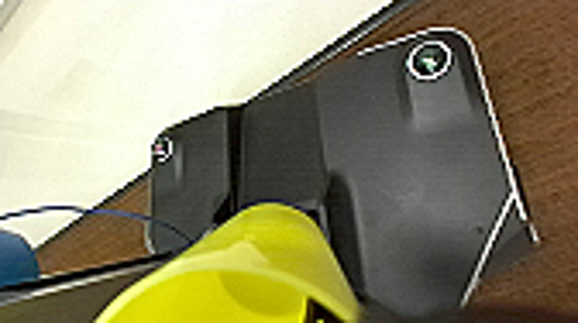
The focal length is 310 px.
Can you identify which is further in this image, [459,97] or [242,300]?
[459,97]

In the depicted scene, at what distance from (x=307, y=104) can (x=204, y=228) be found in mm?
300

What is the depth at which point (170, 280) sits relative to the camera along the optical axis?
113 millimetres

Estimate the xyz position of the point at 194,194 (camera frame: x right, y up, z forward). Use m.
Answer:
(-0.188, -0.065, 0.620)

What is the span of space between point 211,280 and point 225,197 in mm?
448

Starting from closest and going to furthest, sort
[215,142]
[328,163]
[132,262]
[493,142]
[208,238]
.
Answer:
[208,238], [132,262], [493,142], [328,163], [215,142]

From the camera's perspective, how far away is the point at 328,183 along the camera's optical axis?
1.511 feet

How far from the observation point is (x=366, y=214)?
1.439ft

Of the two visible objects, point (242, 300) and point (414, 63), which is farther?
point (414, 63)

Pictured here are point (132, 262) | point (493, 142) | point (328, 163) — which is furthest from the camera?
point (328, 163)

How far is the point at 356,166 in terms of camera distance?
0.461 meters

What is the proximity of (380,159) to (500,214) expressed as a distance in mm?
158

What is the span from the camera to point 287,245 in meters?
0.111

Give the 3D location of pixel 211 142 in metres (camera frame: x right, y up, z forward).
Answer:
(-0.155, 0.039, 0.627)

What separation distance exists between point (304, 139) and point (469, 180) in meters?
0.267

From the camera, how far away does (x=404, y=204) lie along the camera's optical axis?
1.382 feet

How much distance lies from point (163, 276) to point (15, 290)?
0.200m

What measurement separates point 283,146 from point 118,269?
1.229 ft

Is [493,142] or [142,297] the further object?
[493,142]

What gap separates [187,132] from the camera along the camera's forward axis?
0.670 metres

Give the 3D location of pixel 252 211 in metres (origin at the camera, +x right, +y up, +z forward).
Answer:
(-0.019, -0.026, 0.163)

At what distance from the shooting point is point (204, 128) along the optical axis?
64.7 centimetres

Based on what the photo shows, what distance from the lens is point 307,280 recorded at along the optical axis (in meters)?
0.083
